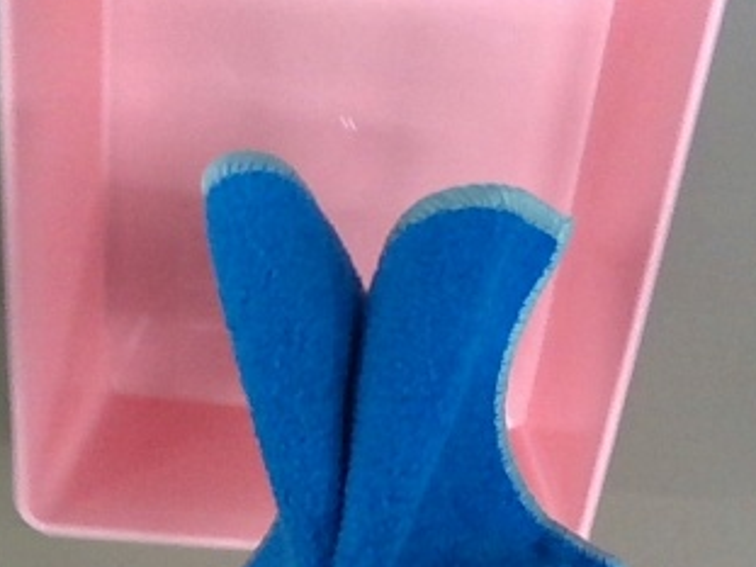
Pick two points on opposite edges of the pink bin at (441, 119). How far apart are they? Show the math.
Actual size ~ 24.2 cm
Edges: (1, 119), (694, 119)
Apparent size = 694 - 1 = 693 px
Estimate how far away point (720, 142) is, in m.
0.441
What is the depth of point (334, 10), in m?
0.409
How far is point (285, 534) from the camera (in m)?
0.160
